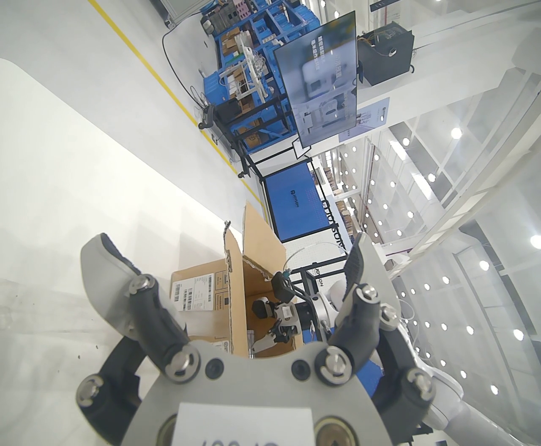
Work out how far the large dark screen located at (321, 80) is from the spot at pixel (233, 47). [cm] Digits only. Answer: 295.7
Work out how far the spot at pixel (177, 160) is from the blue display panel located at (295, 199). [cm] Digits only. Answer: 250.7
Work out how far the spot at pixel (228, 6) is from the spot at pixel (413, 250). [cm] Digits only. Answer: 699.9
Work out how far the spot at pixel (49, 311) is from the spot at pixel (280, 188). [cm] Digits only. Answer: 395.9
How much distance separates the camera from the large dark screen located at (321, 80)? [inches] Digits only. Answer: 86.2
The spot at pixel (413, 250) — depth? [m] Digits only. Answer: 5.122
